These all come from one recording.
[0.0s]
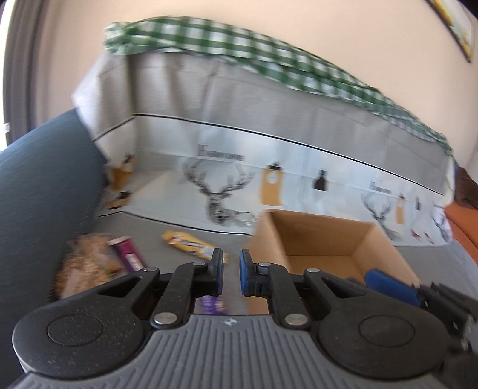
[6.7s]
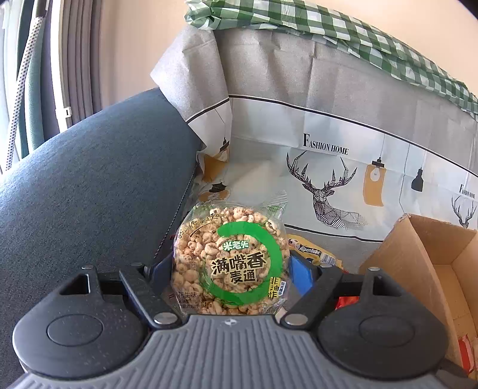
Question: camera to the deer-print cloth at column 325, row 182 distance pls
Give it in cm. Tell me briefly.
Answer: 48.7 cm or so.

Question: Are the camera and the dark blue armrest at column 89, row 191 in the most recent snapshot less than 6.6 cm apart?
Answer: No

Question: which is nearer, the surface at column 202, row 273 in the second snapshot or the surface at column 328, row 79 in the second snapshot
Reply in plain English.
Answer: Should be the surface at column 202, row 273 in the second snapshot.

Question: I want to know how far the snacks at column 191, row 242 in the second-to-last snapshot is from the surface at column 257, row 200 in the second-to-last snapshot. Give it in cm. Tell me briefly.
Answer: Estimated: 26.4 cm.

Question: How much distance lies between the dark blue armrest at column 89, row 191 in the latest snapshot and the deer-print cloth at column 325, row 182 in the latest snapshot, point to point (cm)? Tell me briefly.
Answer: Roughly 47.2 cm.

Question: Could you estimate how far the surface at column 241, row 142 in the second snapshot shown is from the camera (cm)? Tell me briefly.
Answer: Around 45.7 cm.

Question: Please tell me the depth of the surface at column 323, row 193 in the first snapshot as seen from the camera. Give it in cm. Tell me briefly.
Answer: Approximately 65.1 cm.

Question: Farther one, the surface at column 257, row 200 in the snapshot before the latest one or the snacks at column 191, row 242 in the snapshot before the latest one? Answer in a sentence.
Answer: The surface at column 257, row 200 in the snapshot before the latest one is further.

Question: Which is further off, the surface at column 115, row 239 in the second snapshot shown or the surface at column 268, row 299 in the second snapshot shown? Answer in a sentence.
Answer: I'd go with the surface at column 115, row 239 in the second snapshot shown.

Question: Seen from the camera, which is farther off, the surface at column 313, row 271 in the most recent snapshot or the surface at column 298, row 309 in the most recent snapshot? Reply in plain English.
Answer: The surface at column 313, row 271 in the most recent snapshot, by depth.

